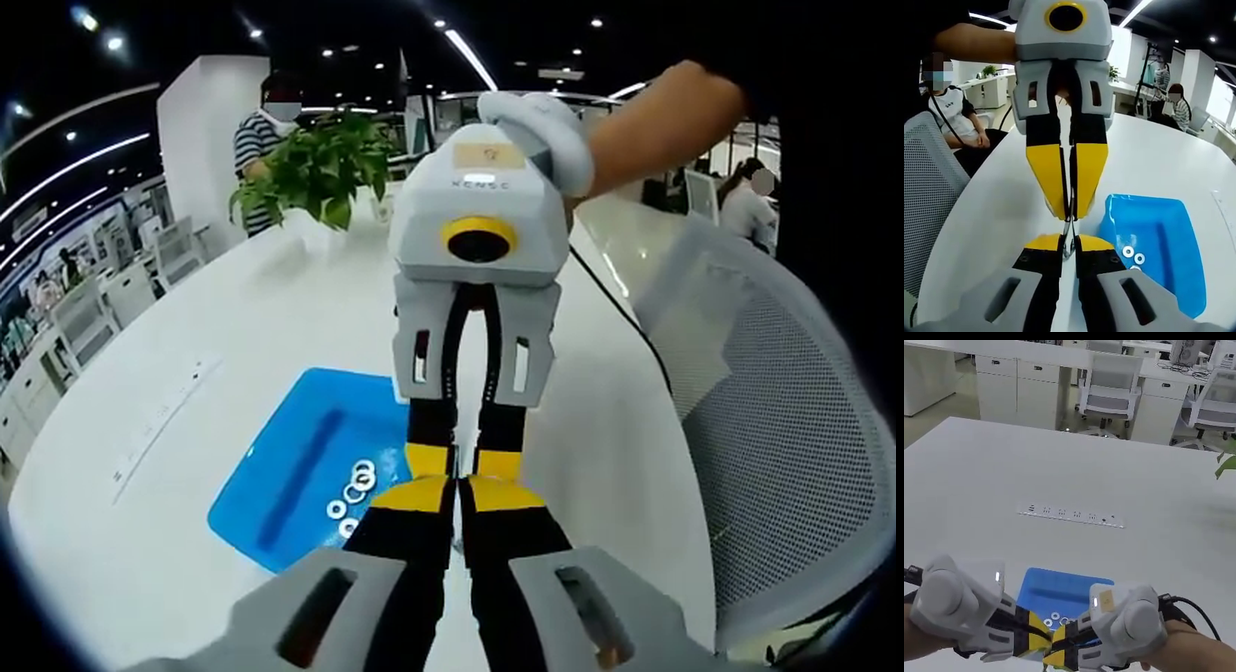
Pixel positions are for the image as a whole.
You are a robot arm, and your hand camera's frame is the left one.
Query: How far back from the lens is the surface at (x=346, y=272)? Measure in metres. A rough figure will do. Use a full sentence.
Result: The distance from the camera to the surface at (x=346, y=272) is 0.58 metres.
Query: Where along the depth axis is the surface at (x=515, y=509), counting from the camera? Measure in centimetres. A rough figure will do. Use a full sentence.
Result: Relative to the camera, the surface at (x=515, y=509) sits at a depth of 8 centimetres.
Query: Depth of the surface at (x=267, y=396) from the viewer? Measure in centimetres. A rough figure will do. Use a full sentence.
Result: From where the picture was taken, the surface at (x=267, y=396) is about 31 centimetres away.
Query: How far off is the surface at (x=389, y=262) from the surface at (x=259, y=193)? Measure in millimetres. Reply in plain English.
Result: Straight-line distance, the surface at (x=259, y=193) to the surface at (x=389, y=262): 333 millimetres.
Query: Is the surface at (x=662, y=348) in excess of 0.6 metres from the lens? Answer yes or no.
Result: no
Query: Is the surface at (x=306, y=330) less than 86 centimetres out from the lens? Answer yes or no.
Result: yes
